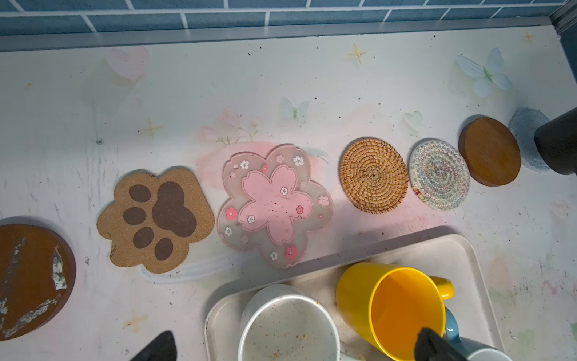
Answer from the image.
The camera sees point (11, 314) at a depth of 252 mm.
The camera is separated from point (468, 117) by 412 mm.
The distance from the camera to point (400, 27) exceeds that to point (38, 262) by 175 mm.
